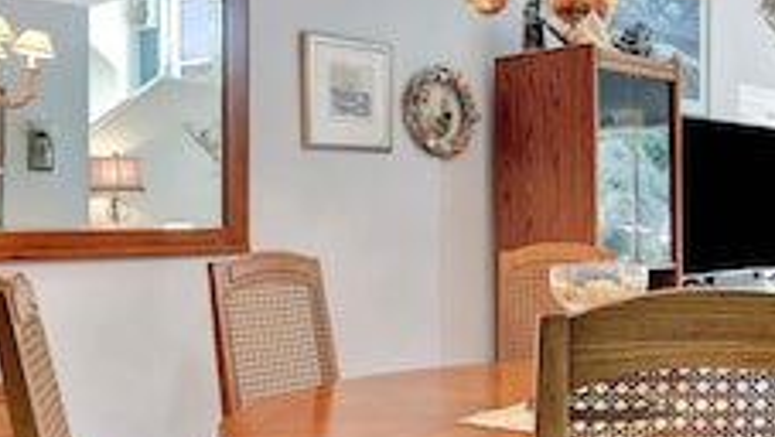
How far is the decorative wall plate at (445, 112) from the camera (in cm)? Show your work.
Edges: (440, 64), (440, 159)
True size ≈ 35.6 cm
Size in the image = 159 − 64 = 95 px
Focal length ≈ 1020 px
Distance from the camera = focal length × true size ÷ size in the image = 1020 × 35.6 ÷ 95 = 382.2 cm
